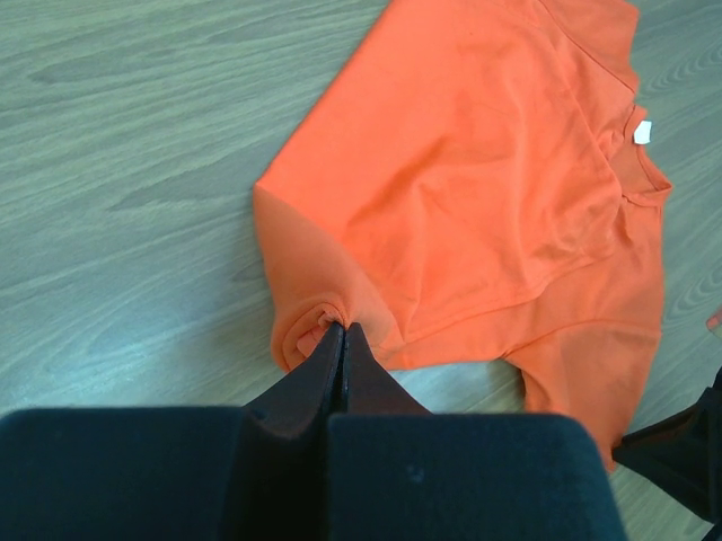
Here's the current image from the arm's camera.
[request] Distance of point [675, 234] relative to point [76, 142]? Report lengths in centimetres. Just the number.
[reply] 53.7
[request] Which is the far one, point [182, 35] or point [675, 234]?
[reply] point [675, 234]
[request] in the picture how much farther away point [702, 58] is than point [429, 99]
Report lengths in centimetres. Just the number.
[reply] 14.4
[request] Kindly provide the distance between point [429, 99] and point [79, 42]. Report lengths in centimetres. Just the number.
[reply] 25.6
